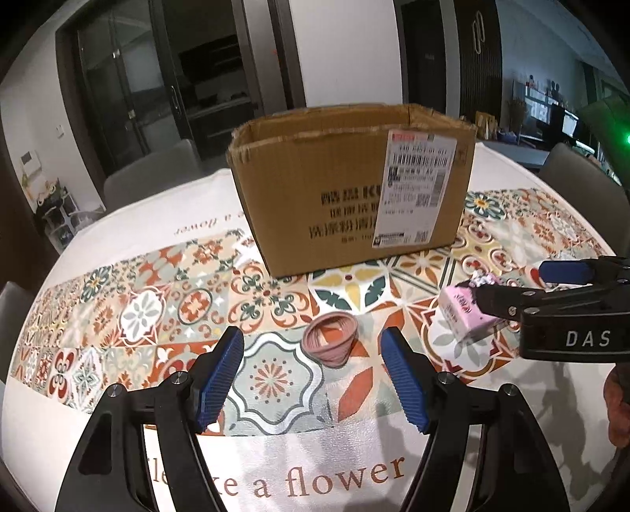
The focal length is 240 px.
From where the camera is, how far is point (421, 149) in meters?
0.177

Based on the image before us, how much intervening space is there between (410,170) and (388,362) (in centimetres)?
16.6

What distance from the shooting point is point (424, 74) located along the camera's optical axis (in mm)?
2049

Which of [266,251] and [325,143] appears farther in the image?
[266,251]

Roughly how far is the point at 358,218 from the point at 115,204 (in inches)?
29.91

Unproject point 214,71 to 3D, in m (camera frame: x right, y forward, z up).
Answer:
(-1.356, 2.317, 2.704)

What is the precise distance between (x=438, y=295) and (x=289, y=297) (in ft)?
0.509

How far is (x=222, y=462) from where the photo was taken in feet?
0.451

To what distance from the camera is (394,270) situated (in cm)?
25.7

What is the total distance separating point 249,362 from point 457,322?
0.623 ft

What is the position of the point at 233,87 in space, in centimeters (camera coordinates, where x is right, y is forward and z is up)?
(-109.3, 253.7, 249.8)

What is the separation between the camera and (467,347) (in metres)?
0.180

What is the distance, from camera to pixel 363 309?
228 millimetres

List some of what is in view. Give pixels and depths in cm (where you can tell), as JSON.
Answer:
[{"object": "tissue pack", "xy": [465, 315], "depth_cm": 17.5}, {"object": "small pink folded cup", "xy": [330, 340]}, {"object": "tablecloth", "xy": [118, 315], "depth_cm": 26.0}]

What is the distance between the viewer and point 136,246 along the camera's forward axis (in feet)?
1.250

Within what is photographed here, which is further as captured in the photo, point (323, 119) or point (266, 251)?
point (323, 119)

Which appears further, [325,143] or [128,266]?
[128,266]

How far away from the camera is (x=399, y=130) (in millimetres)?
164
